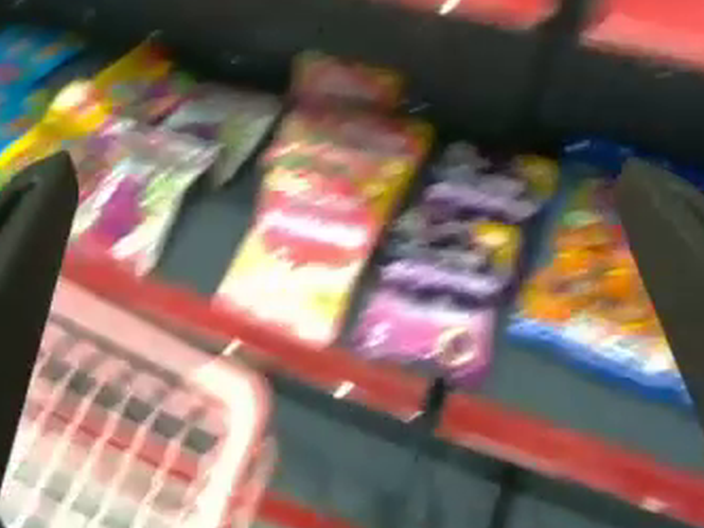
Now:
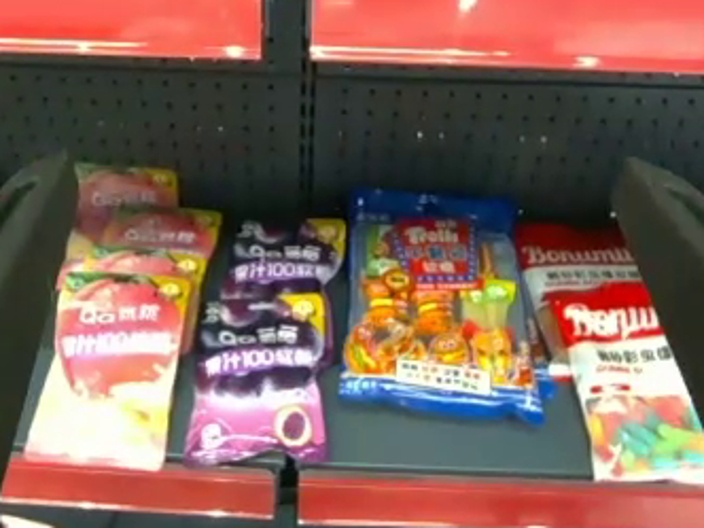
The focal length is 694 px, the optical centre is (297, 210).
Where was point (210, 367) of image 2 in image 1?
[393, 272]
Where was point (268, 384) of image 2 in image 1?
[443, 302]
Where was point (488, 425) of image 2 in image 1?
[640, 401]
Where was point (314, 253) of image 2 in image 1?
[518, 188]
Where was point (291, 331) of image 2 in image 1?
[477, 258]
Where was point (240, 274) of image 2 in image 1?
[440, 191]
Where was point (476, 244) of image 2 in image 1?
hidden
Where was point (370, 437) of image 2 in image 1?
[525, 378]
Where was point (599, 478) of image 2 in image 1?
out of view
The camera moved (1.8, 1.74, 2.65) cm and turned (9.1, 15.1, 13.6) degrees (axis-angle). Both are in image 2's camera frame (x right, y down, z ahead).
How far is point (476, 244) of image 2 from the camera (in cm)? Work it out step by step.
Match in image 1: hidden, so can't triangulate
Depth ≈ 65.5 cm
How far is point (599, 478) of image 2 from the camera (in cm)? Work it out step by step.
Match in image 1: out of view, so can't triangulate
Depth ≈ 53.3 cm
